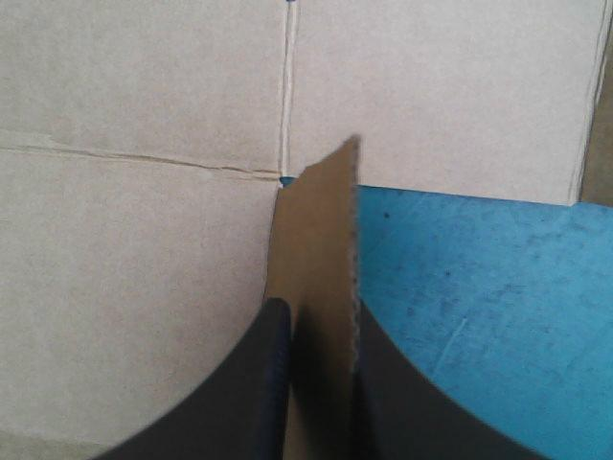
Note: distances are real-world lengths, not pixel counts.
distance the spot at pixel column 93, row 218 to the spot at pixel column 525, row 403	7.1 inches.
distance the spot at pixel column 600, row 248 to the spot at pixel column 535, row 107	2.2 inches.
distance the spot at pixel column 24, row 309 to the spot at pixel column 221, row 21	5.5 inches.
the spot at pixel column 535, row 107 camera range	6.5 inches.
